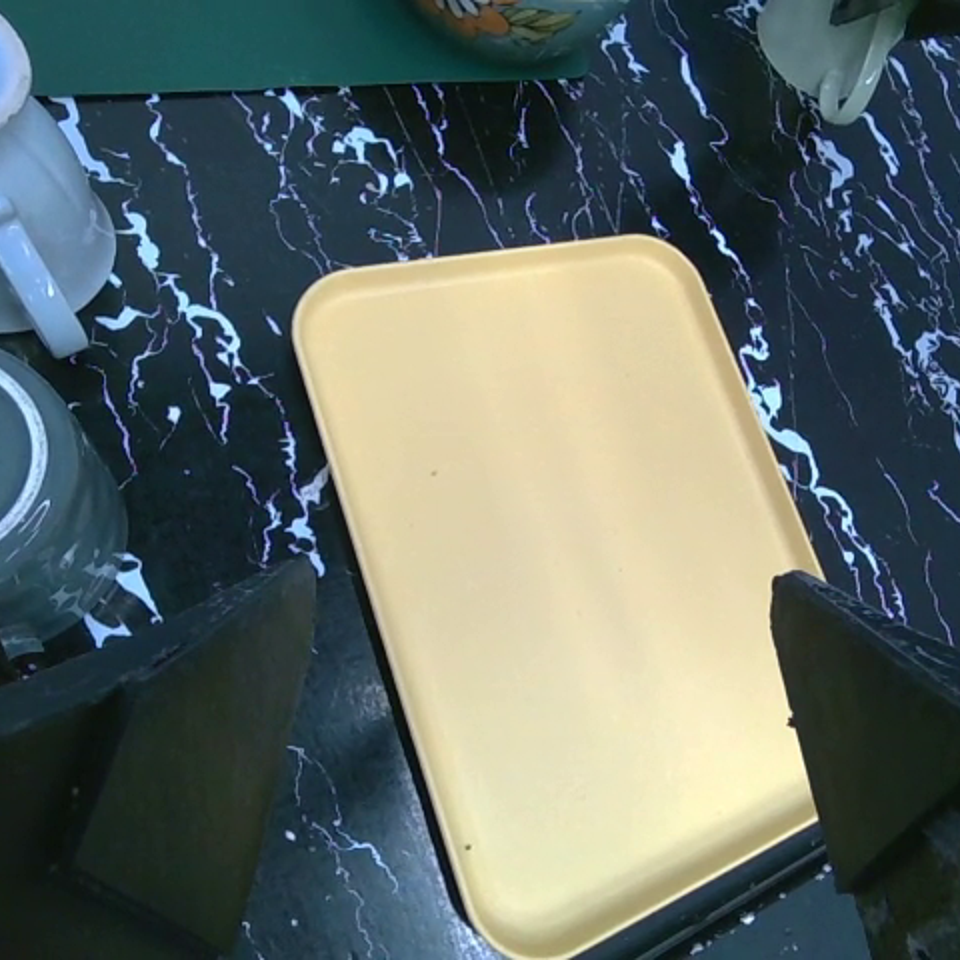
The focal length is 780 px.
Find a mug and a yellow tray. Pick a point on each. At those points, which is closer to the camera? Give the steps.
Mug: at (15, 235), depth ≈ 26.2 cm
Yellow tray: at (569, 511), depth ≈ 37.1 cm
Compare the depths: 26.2 < 37.1
Closer: mug
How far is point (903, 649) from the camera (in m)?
0.102
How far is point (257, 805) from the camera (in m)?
0.119
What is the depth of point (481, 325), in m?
0.384
